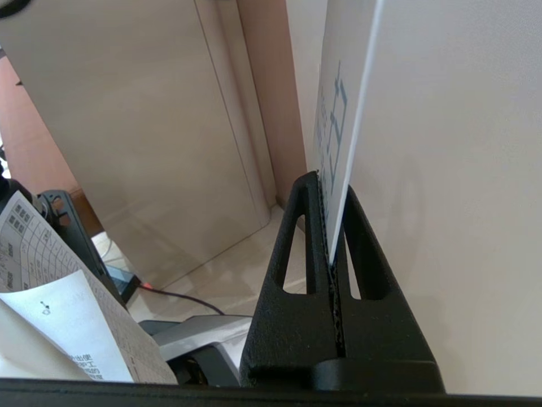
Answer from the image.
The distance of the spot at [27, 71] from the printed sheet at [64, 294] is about 0.57 m.
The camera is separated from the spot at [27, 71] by 0.64 m.
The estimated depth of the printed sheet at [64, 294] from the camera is 0.24 m.
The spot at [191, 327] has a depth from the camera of 0.77 m.
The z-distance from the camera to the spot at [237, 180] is 1.06 m.
